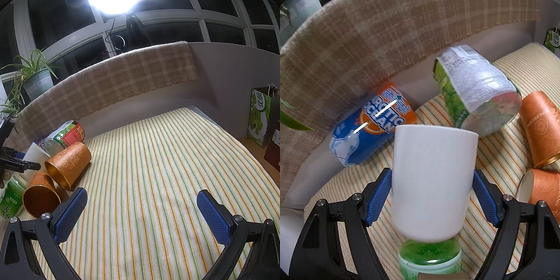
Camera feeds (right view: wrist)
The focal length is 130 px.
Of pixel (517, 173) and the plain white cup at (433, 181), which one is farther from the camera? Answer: Looks like pixel (517, 173).
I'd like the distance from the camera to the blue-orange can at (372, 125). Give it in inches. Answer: Maybe 5.9 in.
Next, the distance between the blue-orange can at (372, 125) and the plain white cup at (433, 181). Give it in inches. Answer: Best guess: 4.1 in.
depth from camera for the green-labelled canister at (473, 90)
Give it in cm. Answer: I'd estimate 10.3 cm.
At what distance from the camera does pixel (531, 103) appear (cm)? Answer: 11.3 cm from the camera.
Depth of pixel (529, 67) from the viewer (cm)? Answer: The camera is 17.6 cm from pixel (529, 67).
